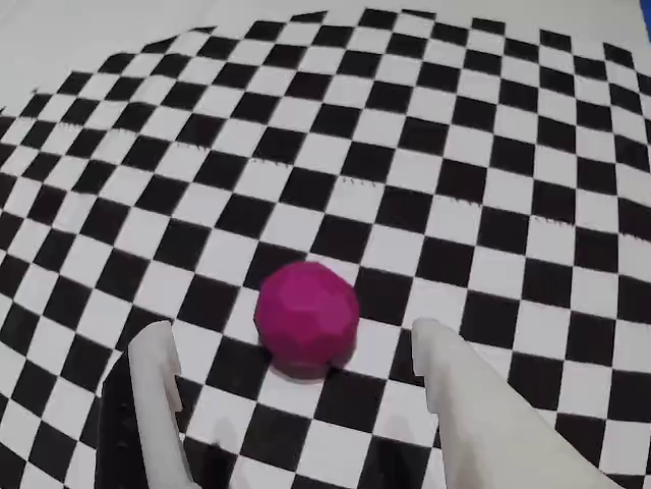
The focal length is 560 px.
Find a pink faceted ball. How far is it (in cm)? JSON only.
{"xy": [305, 314], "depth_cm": 16.4}
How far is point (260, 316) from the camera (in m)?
0.169
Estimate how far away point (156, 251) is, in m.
0.209
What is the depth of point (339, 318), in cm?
16.7
